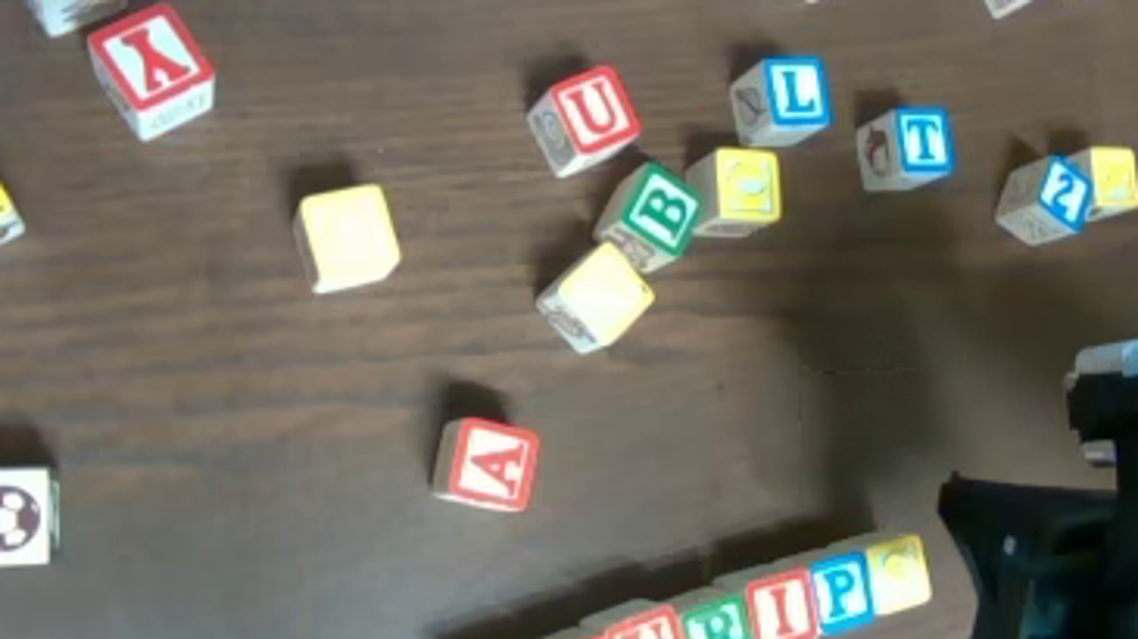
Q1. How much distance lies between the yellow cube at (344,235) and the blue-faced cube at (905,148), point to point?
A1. 256 mm.

